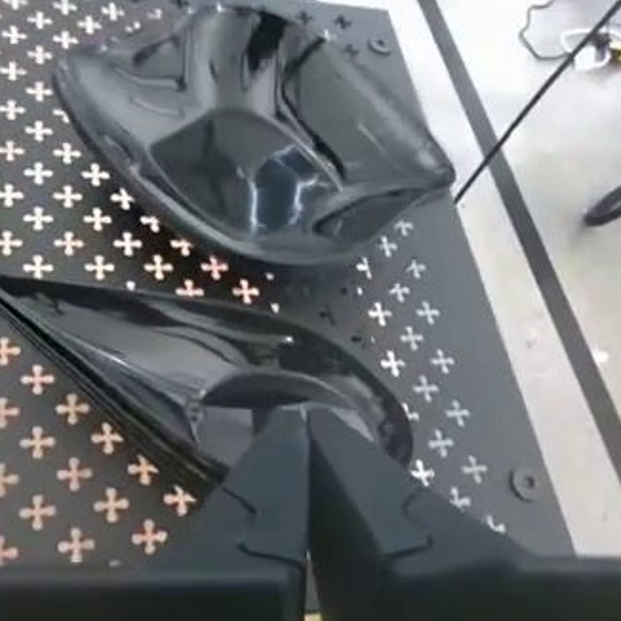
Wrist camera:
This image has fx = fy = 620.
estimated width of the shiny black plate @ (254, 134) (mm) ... 94
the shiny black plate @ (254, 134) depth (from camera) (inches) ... 7
